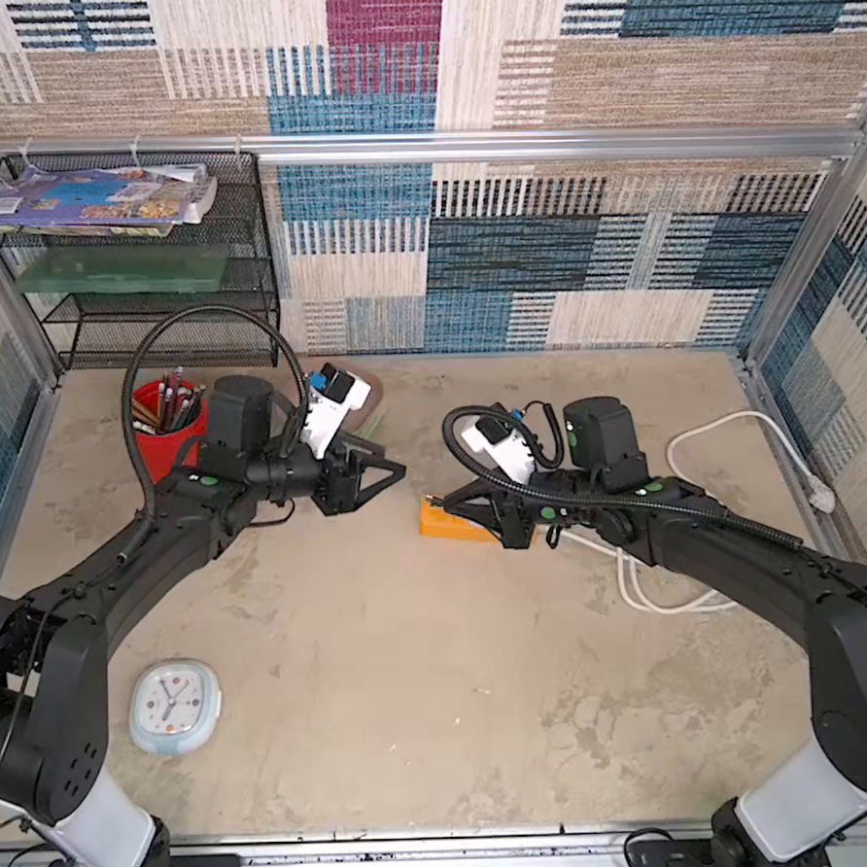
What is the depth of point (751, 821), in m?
0.645
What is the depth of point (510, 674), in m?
0.895
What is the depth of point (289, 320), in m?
1.210
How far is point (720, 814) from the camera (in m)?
0.686
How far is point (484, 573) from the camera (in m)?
0.980
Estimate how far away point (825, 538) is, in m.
1.058
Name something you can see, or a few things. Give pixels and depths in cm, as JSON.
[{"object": "colourful magazine on shelf", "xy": [149, 200], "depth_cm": 83.0}, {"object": "green folder in shelf", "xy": [60, 268], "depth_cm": 100.8}, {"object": "black wire mesh shelf", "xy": [204, 290], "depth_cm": 95.1}]
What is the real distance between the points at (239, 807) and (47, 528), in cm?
47.9
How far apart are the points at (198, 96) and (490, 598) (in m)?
0.735
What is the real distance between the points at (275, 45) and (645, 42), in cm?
44.0
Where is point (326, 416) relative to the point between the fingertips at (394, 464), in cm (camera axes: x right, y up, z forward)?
-7.1, 5.2, -7.7
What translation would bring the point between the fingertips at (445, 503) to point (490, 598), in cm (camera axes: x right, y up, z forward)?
6.9, -13.4, 10.9
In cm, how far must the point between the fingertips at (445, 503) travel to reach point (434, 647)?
20.3
